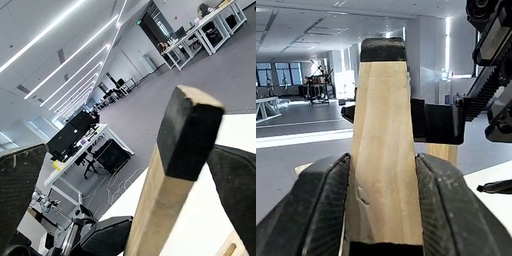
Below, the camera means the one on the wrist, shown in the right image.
- estimated depth of the black cap at pixel column 383, row 51: 13cm.
